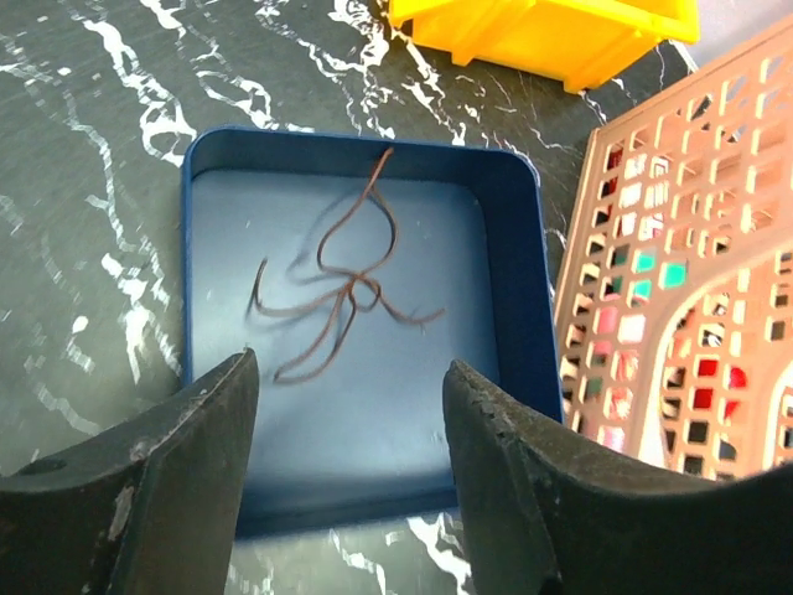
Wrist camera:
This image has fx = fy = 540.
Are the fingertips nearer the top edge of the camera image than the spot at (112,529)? Yes.
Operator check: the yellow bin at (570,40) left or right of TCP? Right.
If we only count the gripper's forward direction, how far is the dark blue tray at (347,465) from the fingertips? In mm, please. 36 mm.
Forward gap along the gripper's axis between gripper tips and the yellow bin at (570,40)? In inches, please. 10.0 in.
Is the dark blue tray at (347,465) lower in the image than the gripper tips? Yes.
